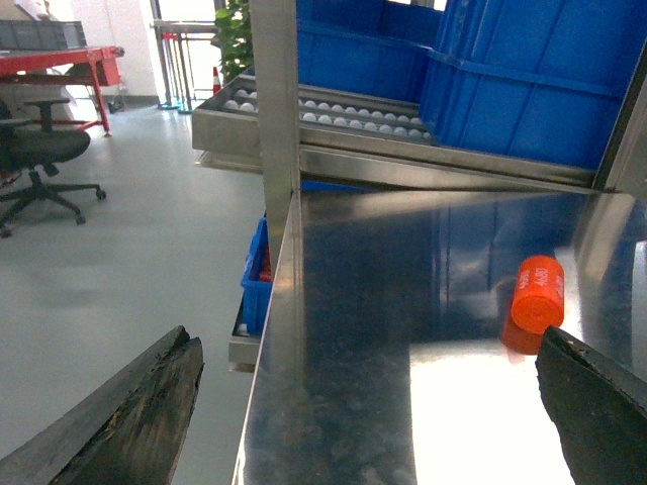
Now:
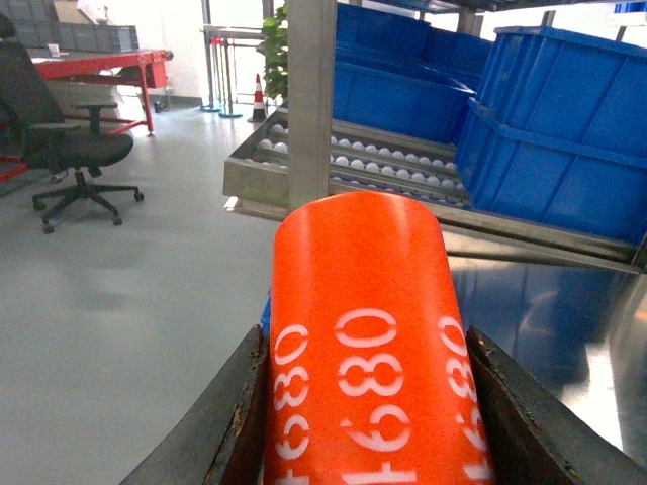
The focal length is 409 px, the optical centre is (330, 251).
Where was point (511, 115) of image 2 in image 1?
[470, 53]
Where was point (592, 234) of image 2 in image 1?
[555, 164]
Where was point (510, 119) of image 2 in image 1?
[469, 56]
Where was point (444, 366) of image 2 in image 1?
moved
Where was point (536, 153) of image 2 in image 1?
[496, 86]
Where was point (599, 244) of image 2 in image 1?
[562, 171]
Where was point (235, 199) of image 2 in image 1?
[205, 153]
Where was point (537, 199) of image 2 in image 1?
[501, 131]
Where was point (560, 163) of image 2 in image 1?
[519, 93]
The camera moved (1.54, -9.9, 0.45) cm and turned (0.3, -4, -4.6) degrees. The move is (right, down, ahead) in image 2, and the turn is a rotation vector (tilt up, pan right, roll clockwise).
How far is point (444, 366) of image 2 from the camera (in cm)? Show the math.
Same point in image 1: it moved, so can't triangulate
Depth by eye ≈ 7.7 cm
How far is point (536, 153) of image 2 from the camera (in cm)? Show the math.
Same point in image 1: (496, 86)
Lens distortion: small
With the camera's turn undone = (496, 86) rotated by (-0.3, 4, 4.6) degrees = (543, 99)
Parallax in y = 99 - 153 = -54 px
Pixels from centre = 99 - 251 = -152 px
Depth = (focal length × move down - pixels from centre × move ahead) / parallax = (409 × (-9.9) - (-152) × 0.45) / (-54) = (-4049.1 - (-68.4)) / (-54) = -3980.7 / (-54) = 73.7 cm
